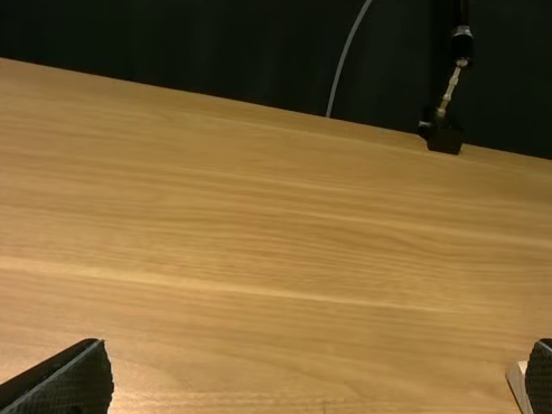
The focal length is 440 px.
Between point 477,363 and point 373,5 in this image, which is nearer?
point 477,363

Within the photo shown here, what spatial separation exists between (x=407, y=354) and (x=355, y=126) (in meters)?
0.383

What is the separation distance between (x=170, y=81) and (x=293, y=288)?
18.29 inches

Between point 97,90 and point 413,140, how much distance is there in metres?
0.413

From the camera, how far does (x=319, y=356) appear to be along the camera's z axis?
27.6 cm

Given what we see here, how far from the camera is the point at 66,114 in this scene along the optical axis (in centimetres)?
48.0

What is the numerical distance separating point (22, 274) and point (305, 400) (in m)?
0.196

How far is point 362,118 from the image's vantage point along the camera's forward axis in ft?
2.294

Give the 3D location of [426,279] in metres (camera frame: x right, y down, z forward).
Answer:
(0.126, 0.061, 0.357)

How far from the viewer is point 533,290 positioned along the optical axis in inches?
14.53

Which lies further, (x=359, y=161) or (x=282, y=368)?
(x=359, y=161)

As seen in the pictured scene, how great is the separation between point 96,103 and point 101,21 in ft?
0.623

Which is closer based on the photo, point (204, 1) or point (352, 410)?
point (352, 410)

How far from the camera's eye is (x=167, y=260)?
0.326 m

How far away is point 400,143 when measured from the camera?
0.587 m

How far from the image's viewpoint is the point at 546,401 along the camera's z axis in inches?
2.79

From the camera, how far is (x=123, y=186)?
1.284ft

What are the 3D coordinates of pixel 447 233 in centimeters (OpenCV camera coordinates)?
(17.0, 2.6, 42.1)

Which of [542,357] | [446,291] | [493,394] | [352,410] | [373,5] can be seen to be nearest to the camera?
[542,357]

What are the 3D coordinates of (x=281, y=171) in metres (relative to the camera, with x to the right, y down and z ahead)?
(0.007, -0.037, 0.462)

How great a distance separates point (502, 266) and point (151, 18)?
553 millimetres

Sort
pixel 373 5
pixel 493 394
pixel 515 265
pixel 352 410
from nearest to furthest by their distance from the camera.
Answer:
pixel 352 410 < pixel 493 394 < pixel 515 265 < pixel 373 5

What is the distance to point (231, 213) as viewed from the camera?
0.388 meters
